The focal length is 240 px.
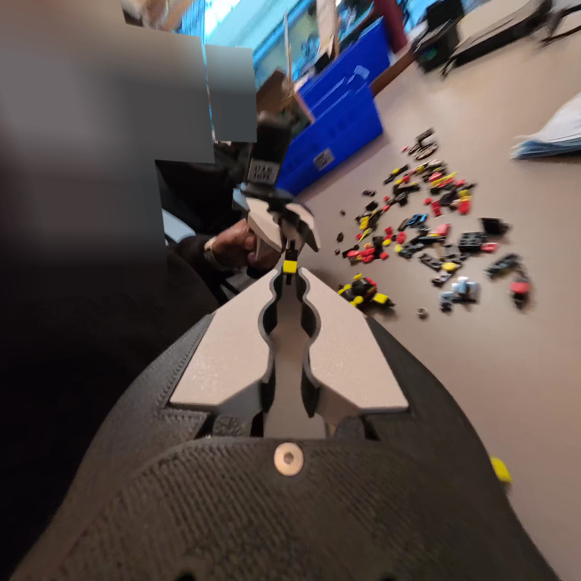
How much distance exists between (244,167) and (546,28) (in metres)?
0.883

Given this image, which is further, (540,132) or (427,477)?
(540,132)

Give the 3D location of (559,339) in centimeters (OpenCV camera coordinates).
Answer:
(15.5, 2.9, 14.1)

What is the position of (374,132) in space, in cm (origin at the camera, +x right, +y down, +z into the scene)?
(17.6, -33.1, 51.1)

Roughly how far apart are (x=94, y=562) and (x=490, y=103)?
50.9cm

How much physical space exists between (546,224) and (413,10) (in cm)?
538.0

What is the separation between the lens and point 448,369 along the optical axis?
0.547ft

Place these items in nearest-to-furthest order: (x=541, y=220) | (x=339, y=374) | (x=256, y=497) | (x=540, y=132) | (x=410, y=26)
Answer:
(x=256, y=497), (x=339, y=374), (x=541, y=220), (x=540, y=132), (x=410, y=26)

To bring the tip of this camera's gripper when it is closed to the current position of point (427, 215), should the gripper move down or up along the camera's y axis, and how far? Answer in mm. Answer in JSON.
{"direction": "up", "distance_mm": 69}

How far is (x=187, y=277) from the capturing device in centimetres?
32.9

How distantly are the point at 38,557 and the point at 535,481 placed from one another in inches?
7.11

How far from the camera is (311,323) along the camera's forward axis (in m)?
0.101

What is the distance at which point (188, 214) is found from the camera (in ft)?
3.315

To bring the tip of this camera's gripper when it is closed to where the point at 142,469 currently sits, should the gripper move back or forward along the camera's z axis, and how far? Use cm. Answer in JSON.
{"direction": "back", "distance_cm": 10.4}

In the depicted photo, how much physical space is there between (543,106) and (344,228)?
242mm

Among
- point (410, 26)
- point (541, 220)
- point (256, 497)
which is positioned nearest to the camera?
point (256, 497)

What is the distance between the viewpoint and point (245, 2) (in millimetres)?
4460

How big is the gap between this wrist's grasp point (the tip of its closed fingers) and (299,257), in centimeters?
25.4

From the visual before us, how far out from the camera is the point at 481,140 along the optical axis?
0.961ft

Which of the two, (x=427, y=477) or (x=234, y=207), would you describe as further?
(x=234, y=207)

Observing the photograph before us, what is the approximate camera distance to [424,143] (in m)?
0.372

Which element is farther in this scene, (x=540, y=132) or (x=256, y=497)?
(x=540, y=132)

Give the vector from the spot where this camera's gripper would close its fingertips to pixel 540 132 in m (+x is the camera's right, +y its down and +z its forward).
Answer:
(0.243, -0.140, 0.084)

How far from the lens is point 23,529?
0.134 metres

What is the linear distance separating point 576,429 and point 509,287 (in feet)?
0.299

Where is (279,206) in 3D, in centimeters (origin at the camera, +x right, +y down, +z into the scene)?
(-1.5, -10.9, 31.6)

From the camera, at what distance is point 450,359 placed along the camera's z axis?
0.170 meters
